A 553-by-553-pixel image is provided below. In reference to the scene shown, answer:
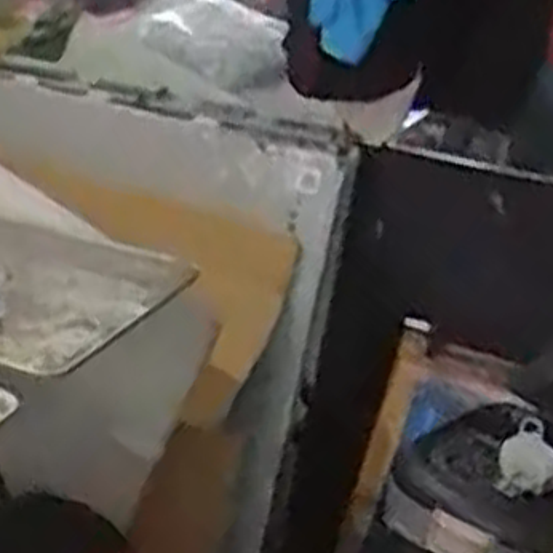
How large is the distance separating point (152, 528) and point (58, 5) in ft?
4.757

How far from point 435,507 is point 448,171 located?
611 mm

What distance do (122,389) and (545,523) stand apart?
701 mm

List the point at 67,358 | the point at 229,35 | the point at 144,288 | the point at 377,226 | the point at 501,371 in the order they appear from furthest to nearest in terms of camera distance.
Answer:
the point at 229,35 > the point at 377,226 > the point at 501,371 > the point at 144,288 > the point at 67,358

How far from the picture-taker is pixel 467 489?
131.2 cm

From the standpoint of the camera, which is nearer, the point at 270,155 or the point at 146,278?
the point at 146,278

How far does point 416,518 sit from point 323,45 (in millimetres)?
666

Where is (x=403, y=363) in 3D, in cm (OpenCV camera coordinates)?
(19.5, 13.4, 177.6)

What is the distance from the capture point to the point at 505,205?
168.0 centimetres

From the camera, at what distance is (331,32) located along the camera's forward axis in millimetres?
1573

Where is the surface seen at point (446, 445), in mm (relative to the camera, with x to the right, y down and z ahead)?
(199, 198, 1353)

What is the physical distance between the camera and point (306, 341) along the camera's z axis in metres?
1.746

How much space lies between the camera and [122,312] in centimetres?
135.8

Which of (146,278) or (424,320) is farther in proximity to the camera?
(424,320)

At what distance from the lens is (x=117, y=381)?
5.578 feet

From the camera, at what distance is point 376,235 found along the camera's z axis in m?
1.843

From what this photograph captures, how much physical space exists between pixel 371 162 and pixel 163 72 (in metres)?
0.403

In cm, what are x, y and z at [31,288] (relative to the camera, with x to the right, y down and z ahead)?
(-30.6, 1.5, 142.3)

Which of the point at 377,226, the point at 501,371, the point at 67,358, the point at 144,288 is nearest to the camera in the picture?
the point at 67,358

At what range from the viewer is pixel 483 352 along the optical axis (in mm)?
1703

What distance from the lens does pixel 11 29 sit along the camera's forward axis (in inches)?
108.74

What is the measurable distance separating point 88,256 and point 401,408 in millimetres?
518

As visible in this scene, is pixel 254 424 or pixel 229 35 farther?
pixel 229 35
